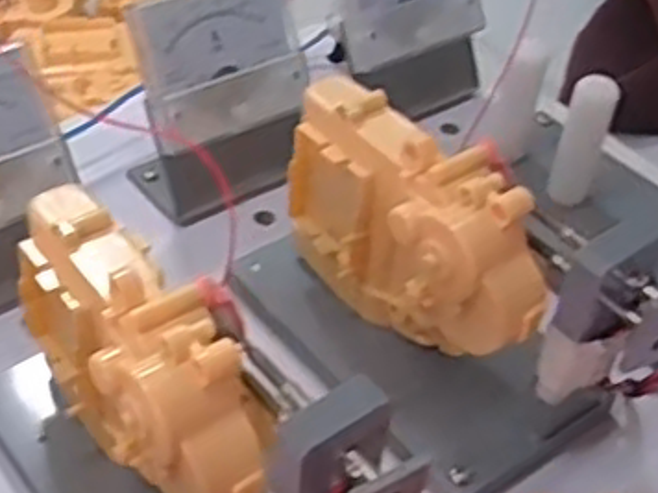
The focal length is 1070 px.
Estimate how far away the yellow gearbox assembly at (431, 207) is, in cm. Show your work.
Edges: (289, 163), (550, 296)
Physical span: about 9.2 cm
Span in the image = sqrt((550 - 289)^2 + (296 - 163)^2) = 293 px
Depth = focal length * physical span / span in the image = 1070 * 9.2 / 293 = 33.6 cm
